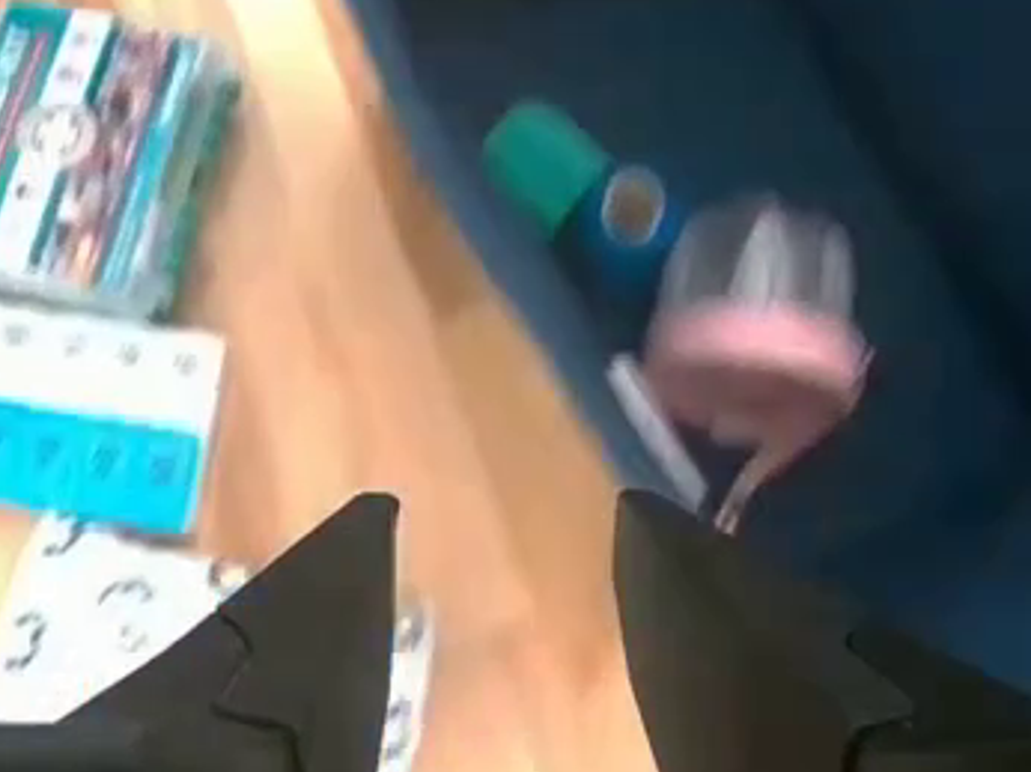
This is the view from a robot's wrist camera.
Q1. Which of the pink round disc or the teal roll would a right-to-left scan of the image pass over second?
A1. The teal roll

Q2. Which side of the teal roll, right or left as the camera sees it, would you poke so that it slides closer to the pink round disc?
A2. Left

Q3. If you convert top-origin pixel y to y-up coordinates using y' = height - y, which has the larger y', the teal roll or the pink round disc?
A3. The teal roll

